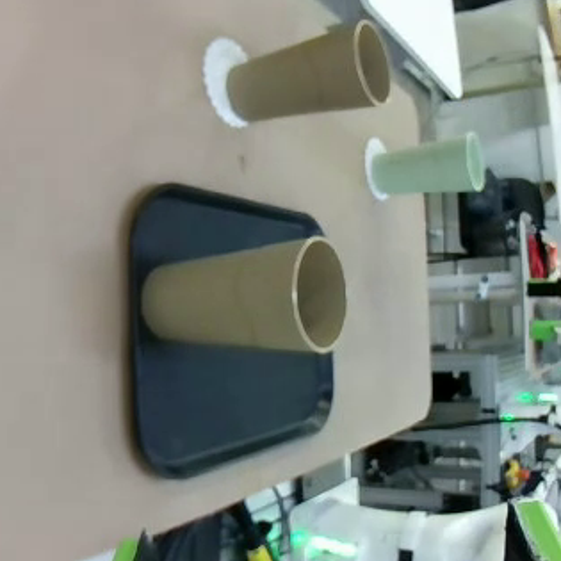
After a horizontal flip of the picture, would the tan cup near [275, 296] sit further to the left or right than the pale mint green tumbler? -> right
Calling sorted(objects, key=lambda o: o.y) on pixel coordinates with y pointing down, which is first, the tan cup or the pale mint green tumbler? -> the pale mint green tumbler
To put the pale mint green tumbler dead centre, is aiming the camera a bit more to the left the correct fix? -> no
A rope from the camera is just long enough to reach the tan cup. Would it reach the pale mint green tumbler too? -> no
